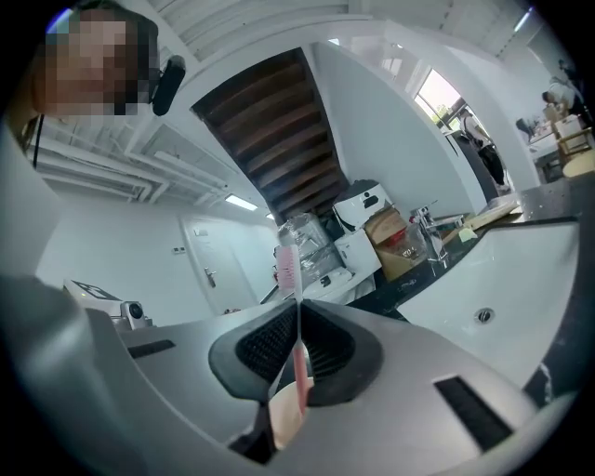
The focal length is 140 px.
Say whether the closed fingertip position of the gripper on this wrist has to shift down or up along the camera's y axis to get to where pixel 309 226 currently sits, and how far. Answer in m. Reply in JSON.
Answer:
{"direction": "up", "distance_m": 0.141}

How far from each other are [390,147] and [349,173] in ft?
3.80

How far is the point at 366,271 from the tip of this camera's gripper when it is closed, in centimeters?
104.1

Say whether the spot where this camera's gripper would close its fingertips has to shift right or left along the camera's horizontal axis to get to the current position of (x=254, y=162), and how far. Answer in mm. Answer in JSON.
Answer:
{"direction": "left", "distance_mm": 592}

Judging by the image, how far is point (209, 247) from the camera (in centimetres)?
225.9

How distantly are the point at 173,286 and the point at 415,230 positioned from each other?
263.4 cm

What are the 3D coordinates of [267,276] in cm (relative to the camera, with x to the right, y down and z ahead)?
(-87.0, 113.2, 365.5)

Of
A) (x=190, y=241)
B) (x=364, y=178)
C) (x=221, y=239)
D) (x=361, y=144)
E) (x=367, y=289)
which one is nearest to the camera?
(x=367, y=289)

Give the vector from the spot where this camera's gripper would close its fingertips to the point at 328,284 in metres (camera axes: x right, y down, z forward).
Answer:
(0.219, 0.312, 0.869)

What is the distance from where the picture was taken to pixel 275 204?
237.8 centimetres

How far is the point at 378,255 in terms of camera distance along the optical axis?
99.0 cm

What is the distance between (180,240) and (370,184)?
2623 mm

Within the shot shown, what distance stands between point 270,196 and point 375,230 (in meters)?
1.67

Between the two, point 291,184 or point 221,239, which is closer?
point 291,184

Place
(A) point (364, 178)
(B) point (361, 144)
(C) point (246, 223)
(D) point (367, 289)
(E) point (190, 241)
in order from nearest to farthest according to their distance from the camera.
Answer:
(D) point (367, 289) < (B) point (361, 144) < (A) point (364, 178) < (E) point (190, 241) < (C) point (246, 223)

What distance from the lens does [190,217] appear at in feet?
6.87

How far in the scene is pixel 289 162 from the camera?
1.86 meters

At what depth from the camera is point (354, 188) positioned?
4.318 ft

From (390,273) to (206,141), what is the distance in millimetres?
2330

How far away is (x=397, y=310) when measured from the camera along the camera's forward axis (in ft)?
0.88

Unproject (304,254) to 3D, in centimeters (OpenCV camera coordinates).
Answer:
(5.2, 20.3, 144.9)

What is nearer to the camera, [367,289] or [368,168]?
[367,289]

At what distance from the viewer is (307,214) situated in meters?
1.52

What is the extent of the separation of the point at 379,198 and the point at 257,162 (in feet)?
5.01

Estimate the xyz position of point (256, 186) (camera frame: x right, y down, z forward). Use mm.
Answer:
(-639, -714, 1960)

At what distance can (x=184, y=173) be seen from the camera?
1.55 meters
